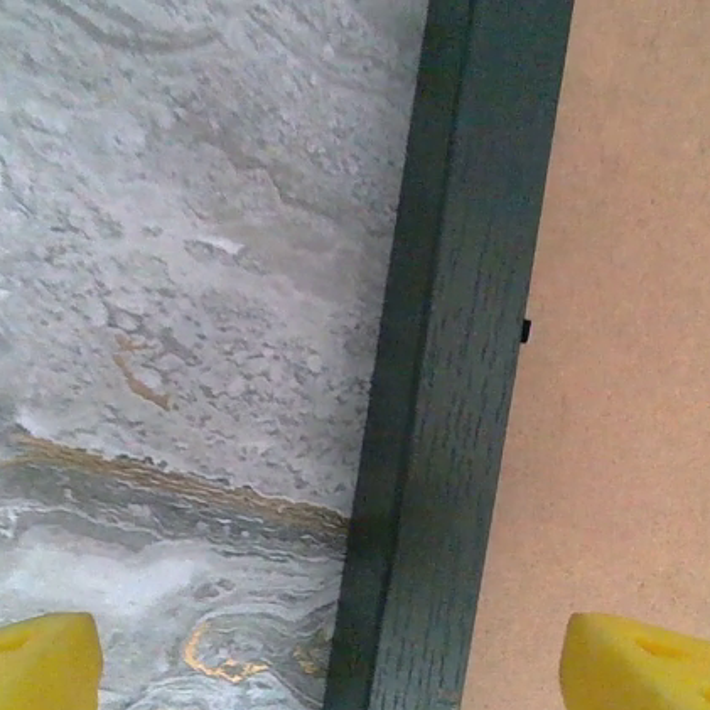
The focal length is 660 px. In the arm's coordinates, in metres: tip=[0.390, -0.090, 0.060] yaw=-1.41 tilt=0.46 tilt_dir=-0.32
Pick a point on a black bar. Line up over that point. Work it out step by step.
Black bar: at (491, 68)
Going straight down, the gripper lands at: (285, 565)
Error right in the picture ≈ 0.033 m
Error up in the picture ≈ 0.092 m
Picture right, in the arm's axes = (cos(yaw), sin(yaw)) = (cos(-1.41), sin(-1.41)) = (0.160, -0.987)
Picture up, in the arm's axes = (-sin(yaw), cos(yaw)) = (0.987, 0.160)
Move = error right * picture right + error up * picture up = 0.033 * (0.160, -0.987) + 0.092 * (0.987, 0.160) = (0.096, -0.018) m
New position = tip + move = (0.390, -0.090) + (0.096, -0.018) = (0.486, -0.108) m
Length of the move = sqrt(0.096^2 + (-0.018)^2) = 0.098 m
Lined up to begin with (within 0.02 m)? 0.098 >= 0.02, so no
